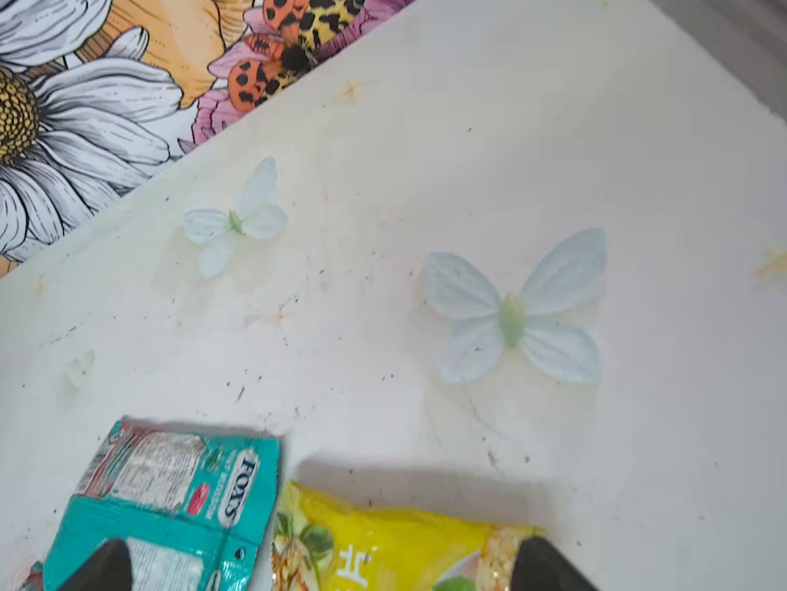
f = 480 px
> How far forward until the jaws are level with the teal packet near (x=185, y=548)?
The forward offset of the teal packet near (x=185, y=548) from the gripper's fingertips along the gripper's axis is 12cm.
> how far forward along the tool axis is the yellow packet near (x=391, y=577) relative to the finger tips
In the pointing direction, the distance still to close between the jaws and the yellow packet near (x=391, y=577) is 8cm.
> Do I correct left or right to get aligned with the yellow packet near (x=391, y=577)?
Relative to my fingers, the yellow packet near (x=391, y=577) is on my right.
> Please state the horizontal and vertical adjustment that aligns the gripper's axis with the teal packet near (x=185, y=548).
The alignment correction needed for the teal packet near (x=185, y=548) in the gripper's own frame is 8cm left and 16cm down.
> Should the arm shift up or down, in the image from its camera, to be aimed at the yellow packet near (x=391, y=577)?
As shown by the wrist cam, the gripper reaches the yellow packet near (x=391, y=577) in aim by moving down.
